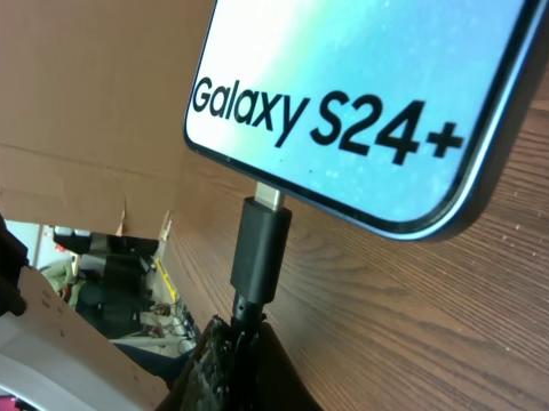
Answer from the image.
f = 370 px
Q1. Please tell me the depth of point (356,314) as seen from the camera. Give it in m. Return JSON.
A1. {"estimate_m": 0.358}

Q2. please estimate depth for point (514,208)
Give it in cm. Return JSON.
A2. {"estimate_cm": 26.0}

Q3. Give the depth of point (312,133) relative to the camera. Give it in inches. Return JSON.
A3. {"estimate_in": 2.5}

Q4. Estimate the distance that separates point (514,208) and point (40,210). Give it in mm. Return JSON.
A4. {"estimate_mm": 765}

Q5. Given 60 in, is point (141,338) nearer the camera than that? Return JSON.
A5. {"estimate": false}

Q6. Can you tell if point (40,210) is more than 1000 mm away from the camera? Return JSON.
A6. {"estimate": false}

